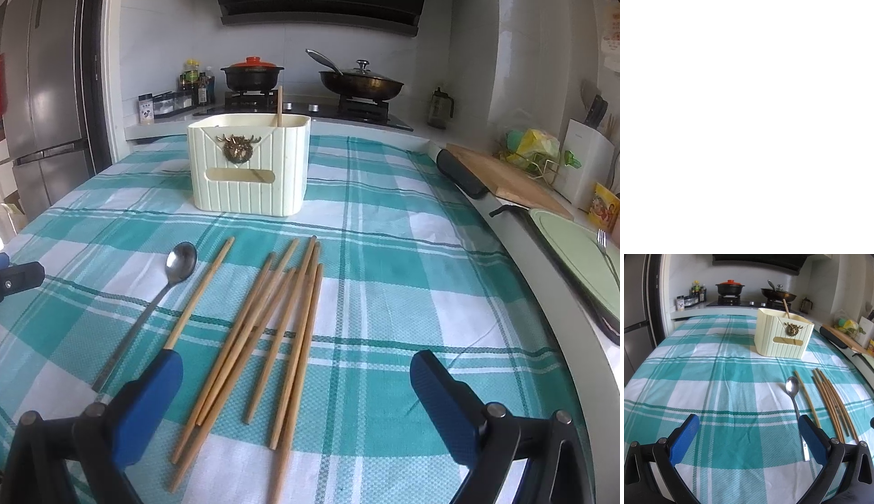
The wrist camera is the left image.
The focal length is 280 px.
[request] Distance of the single chopstick at pixel 199,292 from the lens?
(1) 25 cm
(2) 56 cm
(3) 37 cm
[reply] (1)
[request] Of the metal spoon at pixel 164,290 and the cream ribbed utensil holder at pixel 250,173, which has the smaller depth?
(1) the metal spoon
(2) the cream ribbed utensil holder
[reply] (1)
[request] camera distance: the teal-and-white checked cloth at pixel 390,272 less than the spot at pixel 432,96?
(1) No
(2) Yes
[reply] (2)
